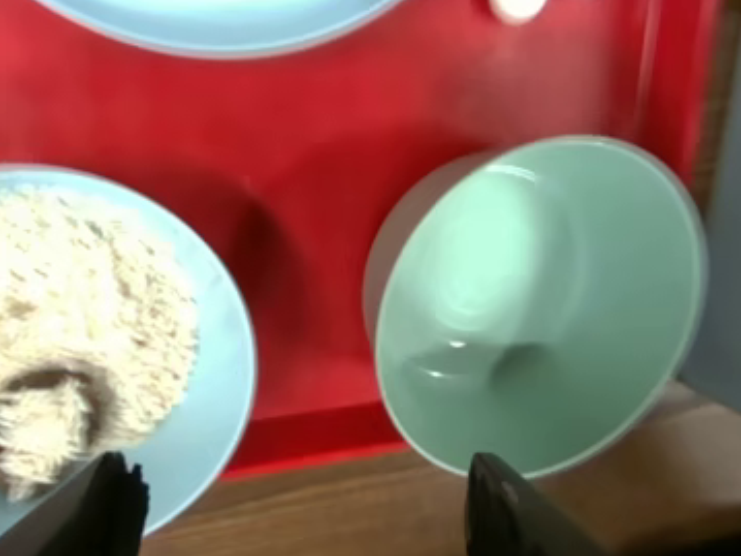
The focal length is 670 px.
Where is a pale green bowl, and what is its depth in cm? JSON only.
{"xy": [535, 284], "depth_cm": 26.3}
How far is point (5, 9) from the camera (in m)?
0.192
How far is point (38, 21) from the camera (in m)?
0.195
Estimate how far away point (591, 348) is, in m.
0.255
